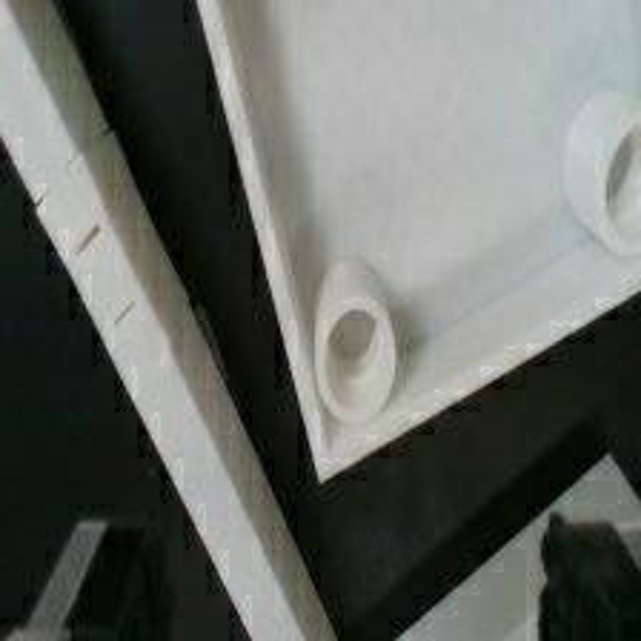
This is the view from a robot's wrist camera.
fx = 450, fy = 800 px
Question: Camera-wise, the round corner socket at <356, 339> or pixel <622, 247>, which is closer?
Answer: pixel <622, 247>

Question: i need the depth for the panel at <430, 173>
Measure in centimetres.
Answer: 19.1

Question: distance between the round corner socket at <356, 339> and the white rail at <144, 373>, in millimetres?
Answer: 91

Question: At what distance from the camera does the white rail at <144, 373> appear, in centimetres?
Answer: 18.2

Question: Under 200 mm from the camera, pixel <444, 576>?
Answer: No.

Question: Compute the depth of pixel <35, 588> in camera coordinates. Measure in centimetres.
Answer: 23.3

